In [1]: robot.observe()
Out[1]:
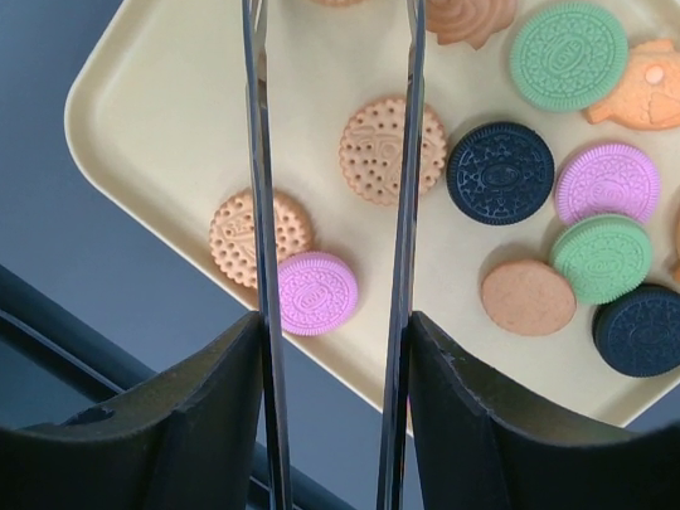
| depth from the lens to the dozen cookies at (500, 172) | 8.4 in |
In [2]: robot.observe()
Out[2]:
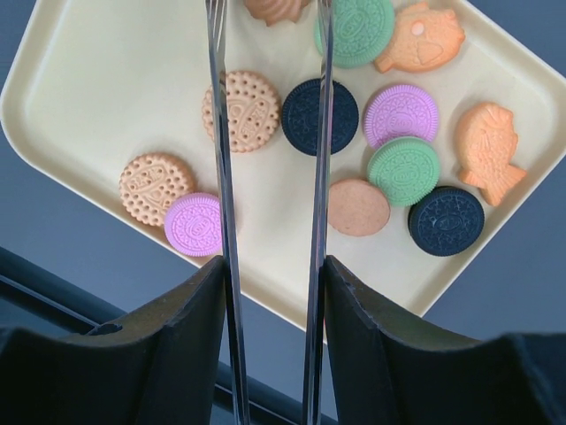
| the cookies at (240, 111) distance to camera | 8.2 in |
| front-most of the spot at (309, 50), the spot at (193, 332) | The spot at (193, 332) |
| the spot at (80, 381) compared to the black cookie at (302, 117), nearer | The spot at (80, 381) |
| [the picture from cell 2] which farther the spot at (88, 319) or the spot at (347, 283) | The spot at (88, 319) |
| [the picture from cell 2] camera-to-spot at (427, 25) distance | 7.3 in |
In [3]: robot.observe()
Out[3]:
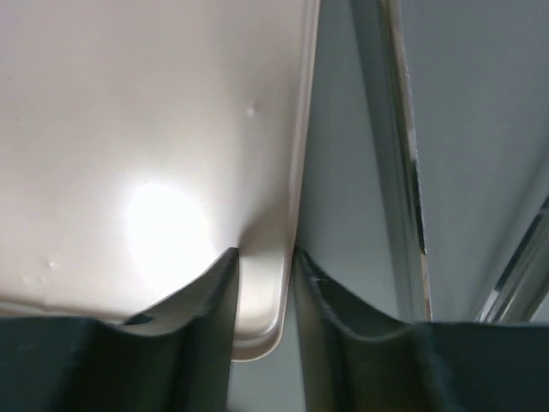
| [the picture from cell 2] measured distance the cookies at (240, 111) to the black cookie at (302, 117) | 1.4 in |
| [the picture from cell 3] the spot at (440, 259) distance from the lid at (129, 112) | 5.7 in |
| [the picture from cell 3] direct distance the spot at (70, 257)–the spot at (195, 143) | 3.5 in |
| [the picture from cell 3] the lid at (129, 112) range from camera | 5.4 in |
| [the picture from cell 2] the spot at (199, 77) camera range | 8.4 in |
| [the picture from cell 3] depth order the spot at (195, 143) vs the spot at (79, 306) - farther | The spot at (79, 306) |
